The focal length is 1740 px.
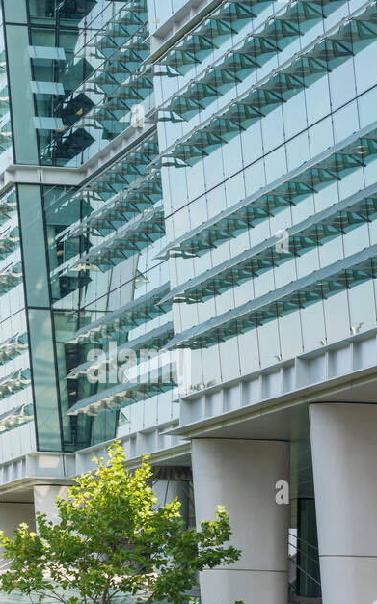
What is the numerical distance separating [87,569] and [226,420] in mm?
4137

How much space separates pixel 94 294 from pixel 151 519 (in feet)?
48.2

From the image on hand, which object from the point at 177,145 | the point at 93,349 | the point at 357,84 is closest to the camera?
the point at 357,84

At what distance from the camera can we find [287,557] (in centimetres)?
3323

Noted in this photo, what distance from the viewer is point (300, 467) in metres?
39.0

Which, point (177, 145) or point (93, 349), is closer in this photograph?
point (177, 145)

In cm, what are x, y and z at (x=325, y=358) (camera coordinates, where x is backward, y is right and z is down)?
(-2757, 217, 89)

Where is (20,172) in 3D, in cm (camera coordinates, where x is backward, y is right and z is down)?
(-4504, -433, -334)

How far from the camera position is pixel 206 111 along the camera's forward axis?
3288 cm

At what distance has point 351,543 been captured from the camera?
2737 cm

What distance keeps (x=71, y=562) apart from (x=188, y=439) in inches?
208

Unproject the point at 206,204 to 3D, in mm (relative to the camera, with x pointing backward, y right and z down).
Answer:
(-32989, 343, -1840)

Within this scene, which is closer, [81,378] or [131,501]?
[131,501]

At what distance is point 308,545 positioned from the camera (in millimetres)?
44393

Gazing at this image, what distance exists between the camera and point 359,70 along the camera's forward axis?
1046 inches

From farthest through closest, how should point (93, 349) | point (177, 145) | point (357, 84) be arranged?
point (93, 349) > point (177, 145) > point (357, 84)

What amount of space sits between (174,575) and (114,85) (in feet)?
50.8

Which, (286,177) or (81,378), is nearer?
(286,177)

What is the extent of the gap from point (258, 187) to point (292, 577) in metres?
15.7

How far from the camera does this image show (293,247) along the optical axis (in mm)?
28755

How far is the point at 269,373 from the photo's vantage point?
29878 millimetres

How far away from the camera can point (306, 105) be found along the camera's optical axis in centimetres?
2866

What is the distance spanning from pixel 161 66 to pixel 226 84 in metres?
3.00
